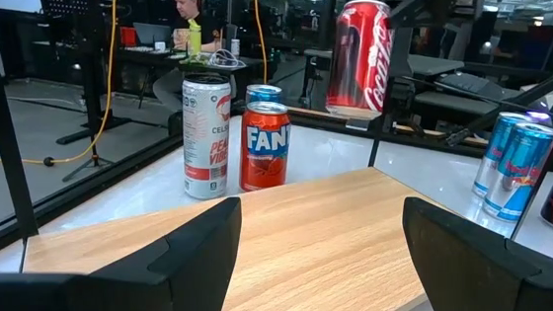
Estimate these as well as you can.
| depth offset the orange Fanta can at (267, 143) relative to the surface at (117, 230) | 0.123 meters |
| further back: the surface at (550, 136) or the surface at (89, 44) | the surface at (89, 44) |
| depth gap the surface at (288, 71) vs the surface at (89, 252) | 3.266 meters |
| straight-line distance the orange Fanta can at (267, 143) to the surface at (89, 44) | 2.234 meters |
